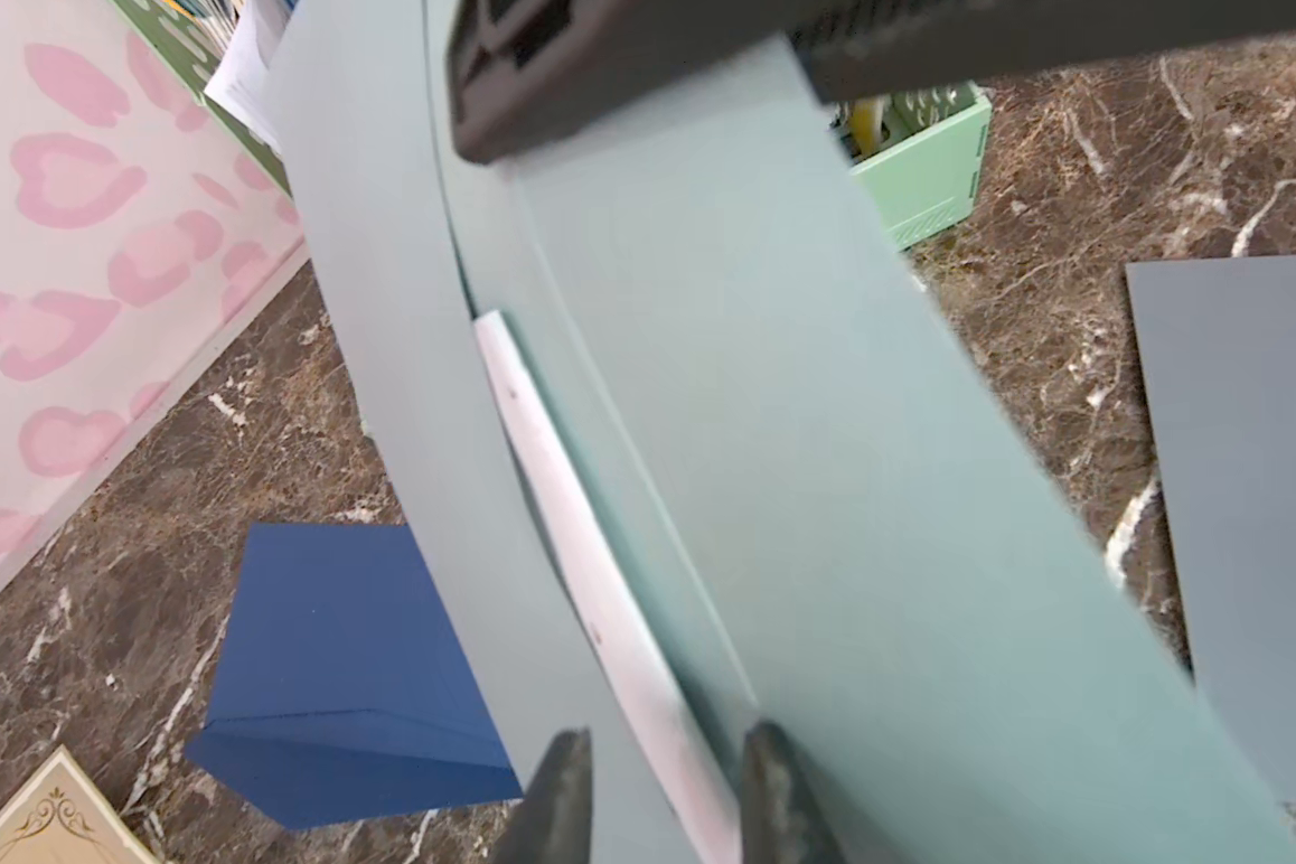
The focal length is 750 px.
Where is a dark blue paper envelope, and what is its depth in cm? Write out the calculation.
Pixel: (348, 726)
Edges: (318, 525), (360, 818)
Size in pixels = sqrt((360 - 318)^2 + (818 - 525)^2) = 296 px
Real size: about 15.3 cm
Depth = focal length * real size / size in pixels = 750 * 15.3 / 296 = 38.8 cm
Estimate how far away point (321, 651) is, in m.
0.42
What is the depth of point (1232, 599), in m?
0.32
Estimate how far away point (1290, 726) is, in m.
0.30
